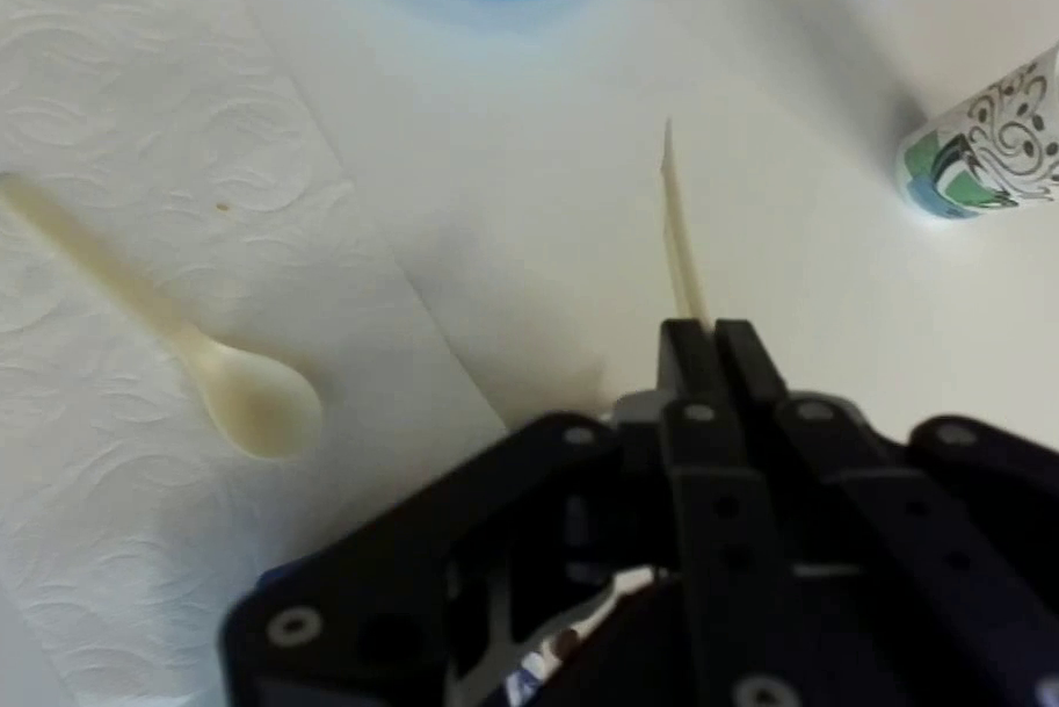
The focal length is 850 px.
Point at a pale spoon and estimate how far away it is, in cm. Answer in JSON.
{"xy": [253, 398], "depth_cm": 32.8}
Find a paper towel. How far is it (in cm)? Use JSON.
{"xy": [34, 80], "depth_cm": 32.2}
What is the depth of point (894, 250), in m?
0.506
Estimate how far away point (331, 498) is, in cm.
33.9
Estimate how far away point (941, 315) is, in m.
0.511
